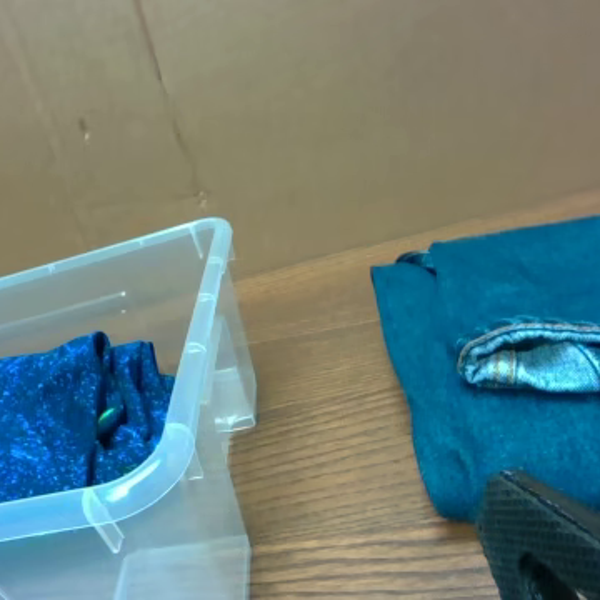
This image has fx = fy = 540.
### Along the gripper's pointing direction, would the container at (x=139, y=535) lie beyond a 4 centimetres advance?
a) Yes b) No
a

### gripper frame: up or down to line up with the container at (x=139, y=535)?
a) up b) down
b

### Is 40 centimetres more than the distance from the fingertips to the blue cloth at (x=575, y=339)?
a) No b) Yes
b

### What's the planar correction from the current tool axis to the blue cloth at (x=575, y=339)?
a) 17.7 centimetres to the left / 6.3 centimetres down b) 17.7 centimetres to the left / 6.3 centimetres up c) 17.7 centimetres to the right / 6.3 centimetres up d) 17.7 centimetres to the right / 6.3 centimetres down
d

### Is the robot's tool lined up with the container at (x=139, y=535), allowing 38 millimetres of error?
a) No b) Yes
a

